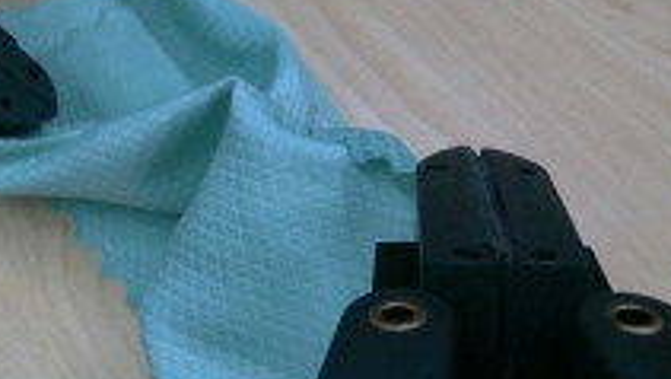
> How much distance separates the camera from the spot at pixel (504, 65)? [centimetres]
approximately 25.5 cm
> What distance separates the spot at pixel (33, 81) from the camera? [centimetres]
approximately 20.9 cm
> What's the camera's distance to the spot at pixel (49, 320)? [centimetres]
approximately 19.4 cm
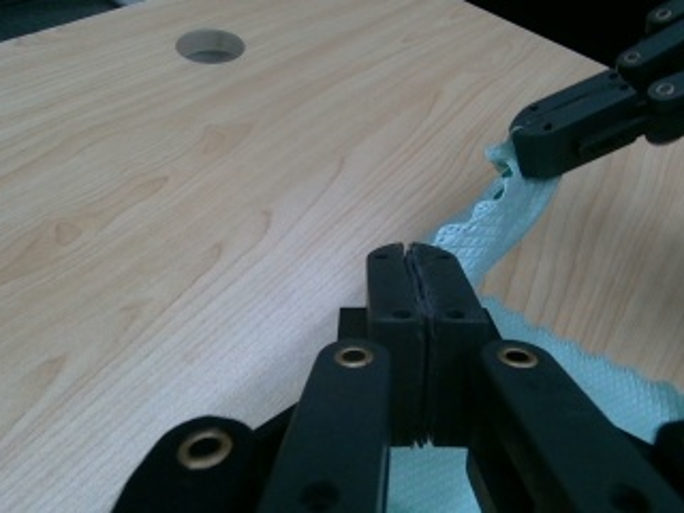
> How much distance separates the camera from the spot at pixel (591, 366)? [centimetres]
approximately 21.1 cm
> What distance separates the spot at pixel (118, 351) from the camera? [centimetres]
approximately 19.8 cm
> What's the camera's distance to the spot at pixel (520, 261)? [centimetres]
approximately 25.2 cm
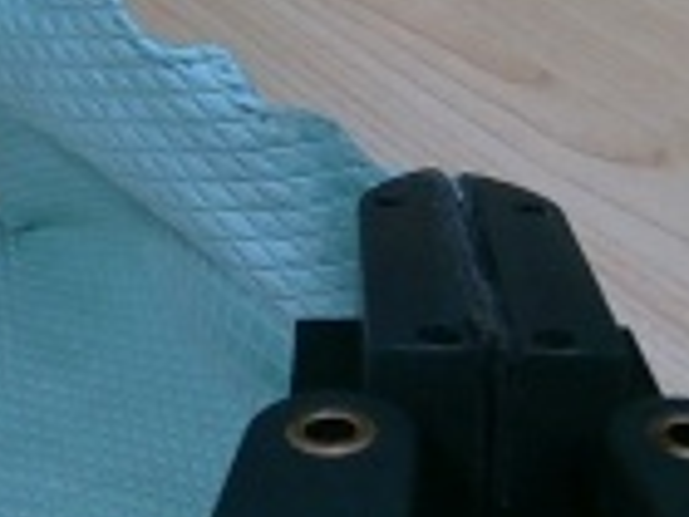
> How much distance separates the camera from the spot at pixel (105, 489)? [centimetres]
approximately 18.9 cm
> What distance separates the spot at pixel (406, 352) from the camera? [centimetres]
approximately 7.5 cm
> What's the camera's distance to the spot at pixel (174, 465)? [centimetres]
approximately 19.1 cm
